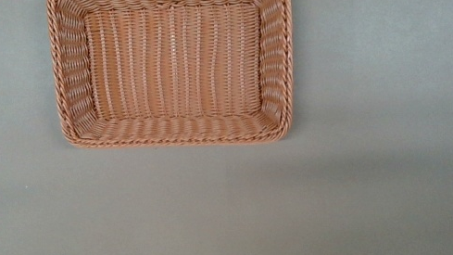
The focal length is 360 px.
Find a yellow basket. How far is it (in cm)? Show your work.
Position in the image: (168, 57)
Endpoints: (53, 62), (291, 53)
Size in the image = √((291 - 53)² + (62 - 53)²) = 238 px
Physical size ≈ 34.4 cm
Distance from the camera = focal length × physical size / size in the image = 360 × 34.4 / 238 = 52.0 cm
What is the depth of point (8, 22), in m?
0.573
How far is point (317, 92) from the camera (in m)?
0.580
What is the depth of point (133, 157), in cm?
60.8
